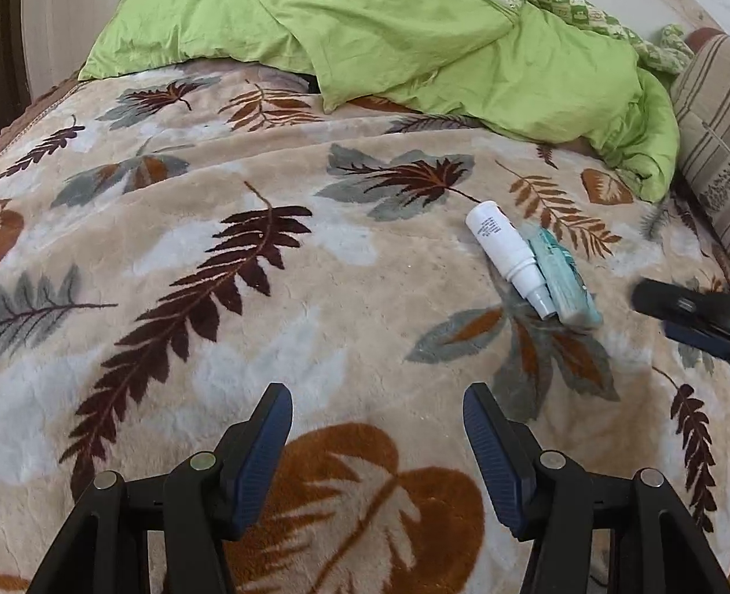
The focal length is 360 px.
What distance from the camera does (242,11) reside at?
0.332 m

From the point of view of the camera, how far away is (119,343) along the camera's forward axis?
0.518ft

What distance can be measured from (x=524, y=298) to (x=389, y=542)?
18.5 centimetres

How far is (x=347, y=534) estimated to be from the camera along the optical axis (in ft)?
0.412

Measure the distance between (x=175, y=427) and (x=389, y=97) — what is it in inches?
17.78

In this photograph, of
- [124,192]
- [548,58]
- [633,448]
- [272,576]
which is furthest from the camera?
[548,58]

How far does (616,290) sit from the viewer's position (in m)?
0.273

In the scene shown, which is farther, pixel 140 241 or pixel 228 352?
pixel 140 241

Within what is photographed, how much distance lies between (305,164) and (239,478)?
0.880ft

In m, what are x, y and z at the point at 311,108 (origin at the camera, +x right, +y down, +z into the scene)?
(-0.065, -0.223, 0.377)

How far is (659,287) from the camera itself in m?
0.135

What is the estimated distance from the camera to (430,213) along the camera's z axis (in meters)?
0.284

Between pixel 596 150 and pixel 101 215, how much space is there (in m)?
0.753

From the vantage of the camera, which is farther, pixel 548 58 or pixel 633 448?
pixel 548 58

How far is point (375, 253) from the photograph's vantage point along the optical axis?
0.241m

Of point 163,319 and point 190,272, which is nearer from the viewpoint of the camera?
point 163,319

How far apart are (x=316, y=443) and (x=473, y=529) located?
0.084 m

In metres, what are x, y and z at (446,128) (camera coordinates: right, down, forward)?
(0.103, -0.218, 0.416)

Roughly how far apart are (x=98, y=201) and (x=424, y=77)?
424 millimetres

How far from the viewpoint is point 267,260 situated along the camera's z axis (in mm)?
215

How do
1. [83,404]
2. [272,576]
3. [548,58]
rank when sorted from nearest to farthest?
[272,576], [83,404], [548,58]

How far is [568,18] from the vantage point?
1.514ft

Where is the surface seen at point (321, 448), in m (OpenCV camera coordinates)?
(-0.020, 0.069, 0.151)
